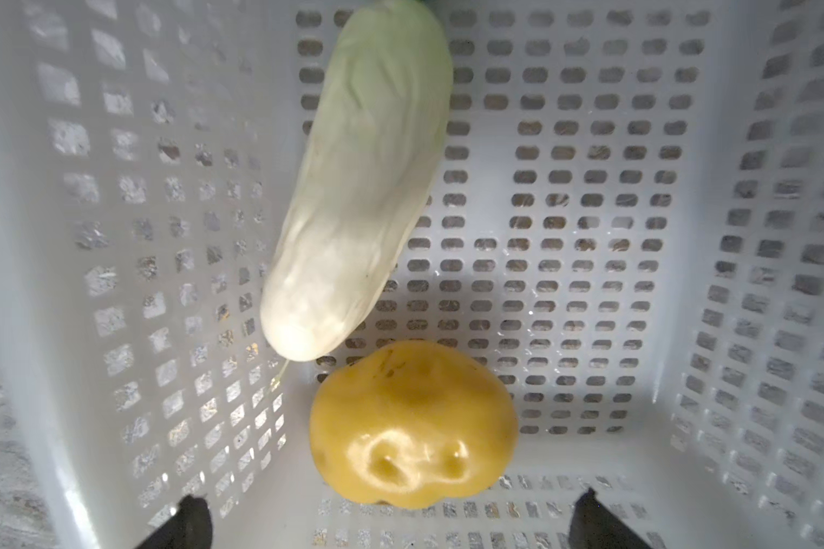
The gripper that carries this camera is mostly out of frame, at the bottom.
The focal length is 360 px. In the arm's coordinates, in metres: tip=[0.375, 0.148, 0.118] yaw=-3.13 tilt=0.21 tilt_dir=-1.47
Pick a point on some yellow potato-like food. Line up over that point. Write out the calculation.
Yellow potato-like food: pixel (412, 419)
Where the gripper would land: (390, 419)
Error right in the picture ≈ 0.008 m
Error up in the picture ≈ 0.000 m
Picture right, in the arm's axes = (cos(yaw), sin(yaw)) = (cos(-3.13), sin(-3.13)) = (-1.000, -0.012)
Picture up, in the arm's axes = (-sin(yaw), cos(yaw)) = (0.012, -1.000)
Move = error right · picture right + error up · picture up = 0.008 · (-1.000, -0.012) + 0.000 · (0.012, -1.000) = (-0.008, 0.000) m
Target = tip + move = (0.375, 0.148) + (-0.008, 0.000) = (0.367, 0.148) m
Distance to move = √((-0.008)² + 0.000²) = 0.008 m
Lined up before moving (within 0.02 m)? 0.008 < 0.02, so yes
